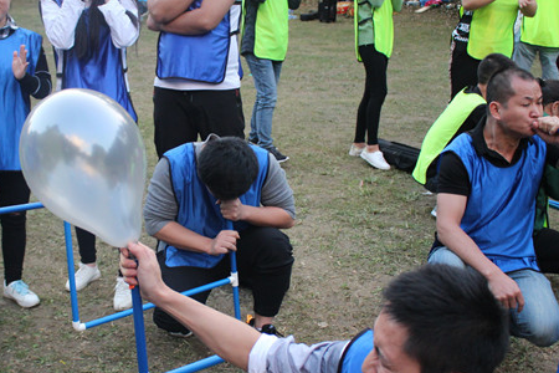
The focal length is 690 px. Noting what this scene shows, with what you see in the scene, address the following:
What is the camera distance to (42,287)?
13.7ft

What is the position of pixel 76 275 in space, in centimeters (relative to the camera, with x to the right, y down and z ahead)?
(-123, 54, 413)

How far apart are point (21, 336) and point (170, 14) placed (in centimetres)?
193

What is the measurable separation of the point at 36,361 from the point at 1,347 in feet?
0.81

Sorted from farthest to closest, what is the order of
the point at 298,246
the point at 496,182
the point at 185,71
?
the point at 298,246
the point at 185,71
the point at 496,182

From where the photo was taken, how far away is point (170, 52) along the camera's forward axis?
12.8 feet

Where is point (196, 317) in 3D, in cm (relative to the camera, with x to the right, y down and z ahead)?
(-22, 36, 187)

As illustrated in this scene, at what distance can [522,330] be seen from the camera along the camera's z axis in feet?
10.6

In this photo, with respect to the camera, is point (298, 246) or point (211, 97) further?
point (298, 246)

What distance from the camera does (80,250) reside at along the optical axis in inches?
165

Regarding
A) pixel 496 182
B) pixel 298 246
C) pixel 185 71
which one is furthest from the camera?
pixel 298 246

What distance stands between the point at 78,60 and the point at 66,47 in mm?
99

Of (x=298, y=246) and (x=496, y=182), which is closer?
(x=496, y=182)

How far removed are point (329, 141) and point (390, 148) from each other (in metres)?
0.93

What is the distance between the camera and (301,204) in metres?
5.50

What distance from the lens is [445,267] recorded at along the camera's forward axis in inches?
65.0

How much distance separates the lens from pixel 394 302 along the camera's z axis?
5.18ft

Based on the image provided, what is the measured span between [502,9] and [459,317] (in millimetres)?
4665

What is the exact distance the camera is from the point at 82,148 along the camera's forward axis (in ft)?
5.80

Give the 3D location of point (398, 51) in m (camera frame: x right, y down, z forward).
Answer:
(2.14, -2.45, 12.83)

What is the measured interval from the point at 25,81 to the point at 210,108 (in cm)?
103

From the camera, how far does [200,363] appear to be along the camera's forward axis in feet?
7.43
